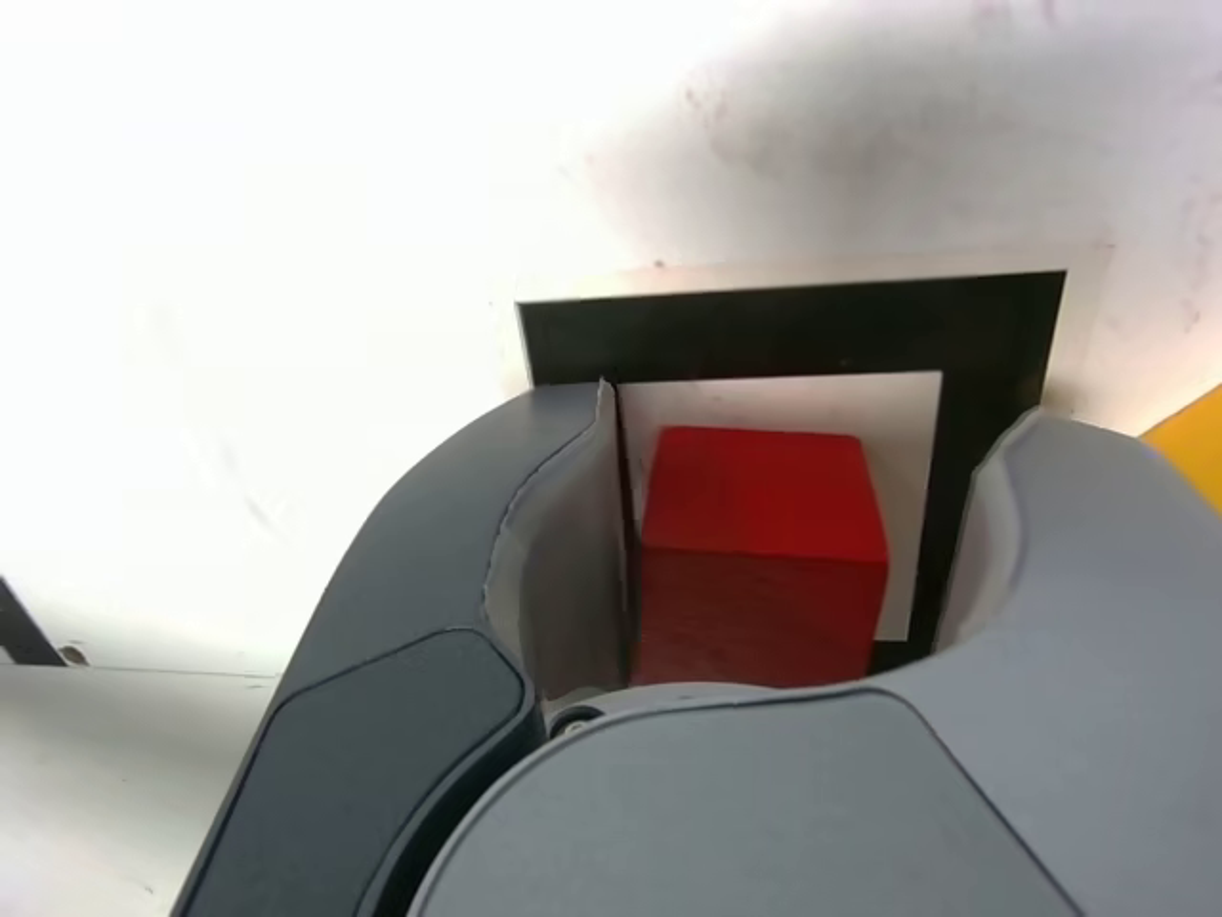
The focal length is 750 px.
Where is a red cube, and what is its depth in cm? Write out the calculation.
Position in the image: (760, 539)
Opposite edges: (645, 554), (887, 567)
Size in pixels = sqrt((887 - 645)^2 + (567 - 554)^2) = 242 px
Real size: about 3.7 cm
Distance = focal length * real size / size in pixels = 750 * 3.7 / 242 = 11.5 cm
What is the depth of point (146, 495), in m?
0.187
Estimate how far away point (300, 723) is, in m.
0.068
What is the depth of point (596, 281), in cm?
13.9
